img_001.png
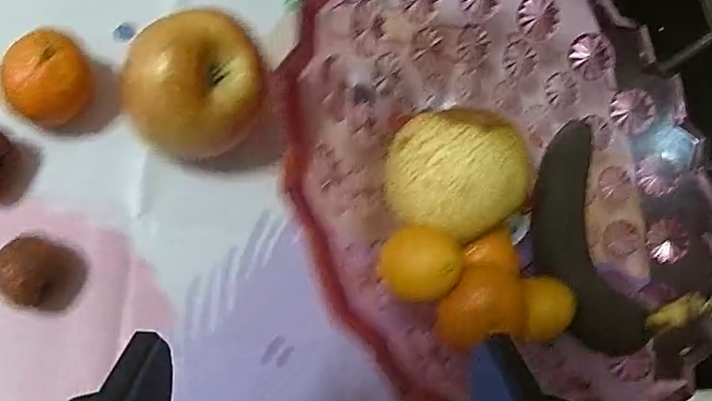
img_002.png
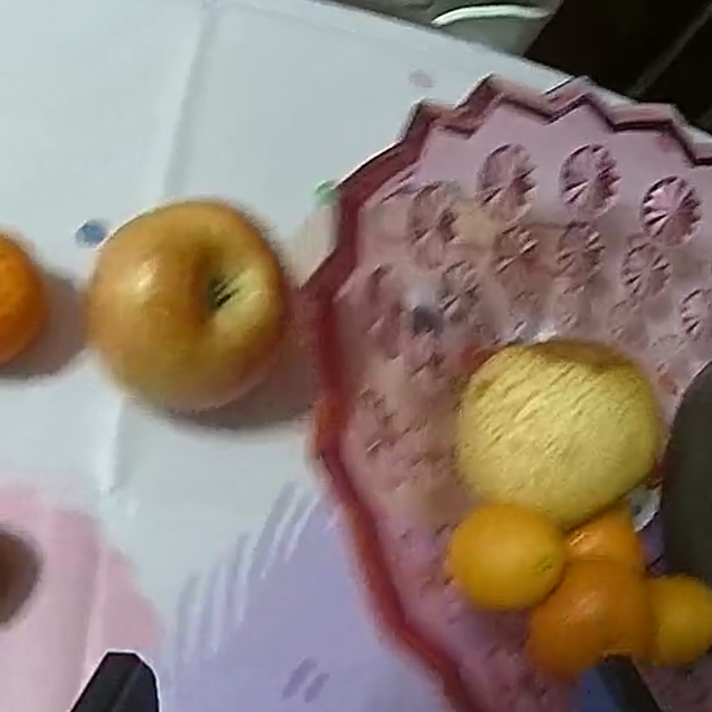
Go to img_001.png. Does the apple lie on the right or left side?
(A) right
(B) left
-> B
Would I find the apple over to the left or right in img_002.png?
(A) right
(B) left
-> B
